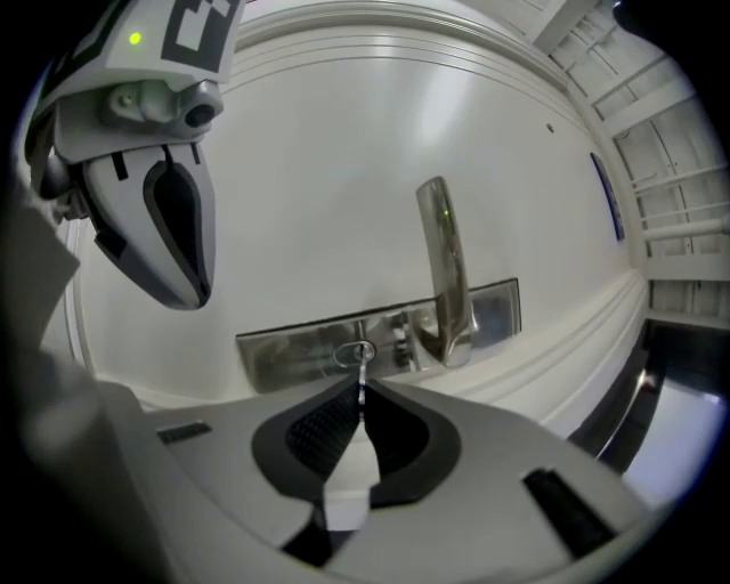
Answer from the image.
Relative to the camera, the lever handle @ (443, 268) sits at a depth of 105 millimeters.
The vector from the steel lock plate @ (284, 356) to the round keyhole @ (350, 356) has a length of 68 millimeters.
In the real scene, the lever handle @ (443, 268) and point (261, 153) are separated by 239 millimeters, point to point.
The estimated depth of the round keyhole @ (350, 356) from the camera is 157 millimeters.
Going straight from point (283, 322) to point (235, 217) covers 132 millimeters.
